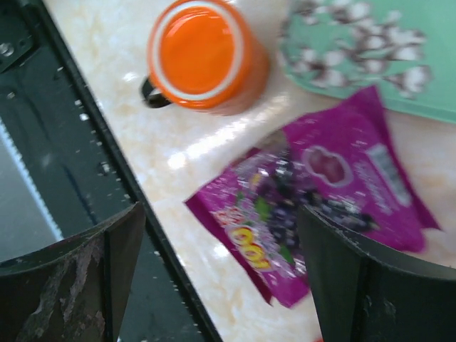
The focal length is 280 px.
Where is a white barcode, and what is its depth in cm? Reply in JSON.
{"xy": [379, 153], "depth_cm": 20.5}
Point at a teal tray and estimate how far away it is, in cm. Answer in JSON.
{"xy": [340, 46], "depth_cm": 25.1}
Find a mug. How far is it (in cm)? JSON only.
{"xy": [208, 62], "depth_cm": 20.4}
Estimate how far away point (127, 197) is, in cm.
33.6
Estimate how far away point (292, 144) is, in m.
0.217
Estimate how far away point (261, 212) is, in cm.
23.1
